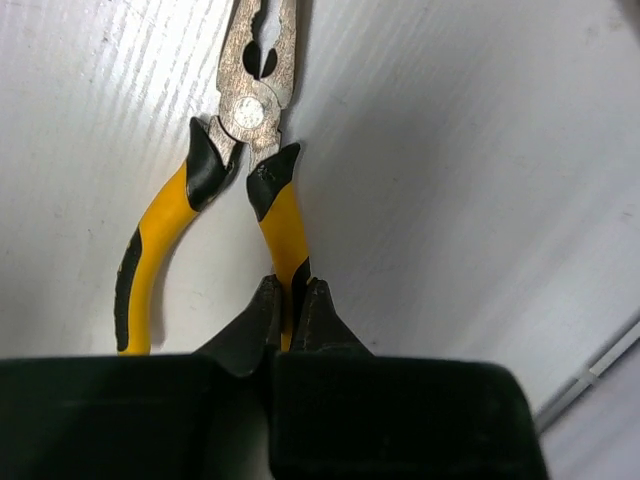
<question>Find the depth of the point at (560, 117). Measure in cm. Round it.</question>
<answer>I'd say 14 centimeters.</answer>
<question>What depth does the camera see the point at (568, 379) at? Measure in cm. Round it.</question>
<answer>19 centimeters from the camera.</answer>
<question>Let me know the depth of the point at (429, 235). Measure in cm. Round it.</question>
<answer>Around 15 centimeters.</answer>
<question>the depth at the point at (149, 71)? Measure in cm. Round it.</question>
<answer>It's roughly 12 centimeters from the lens.</answer>
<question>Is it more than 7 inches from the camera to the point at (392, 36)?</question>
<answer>no</answer>
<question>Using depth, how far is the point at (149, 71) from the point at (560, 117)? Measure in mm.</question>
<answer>Looks like 138 millimeters.</answer>
